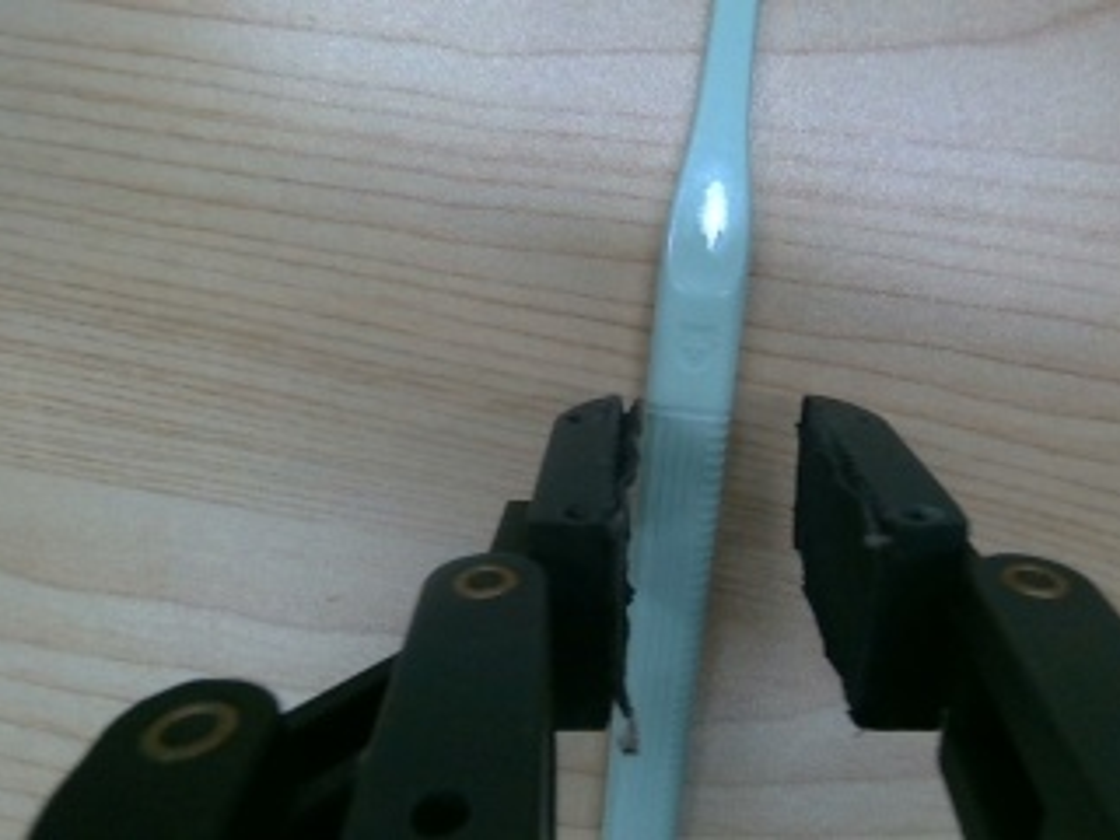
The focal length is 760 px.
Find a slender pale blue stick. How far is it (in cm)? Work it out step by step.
Pixel: (701, 267)
Opposite edges: (646, 415), (726, 425)
Size in the image = sqrt((726 - 646)^2 + (425 - 415)^2) = 81 px
Actual size: about 1.1 cm
Depth = focal length * actual size / size in the image = 760 * 1.1 / 81 = 10.3 cm
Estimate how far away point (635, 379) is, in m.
0.115
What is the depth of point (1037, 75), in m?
0.105
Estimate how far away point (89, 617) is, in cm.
12.4
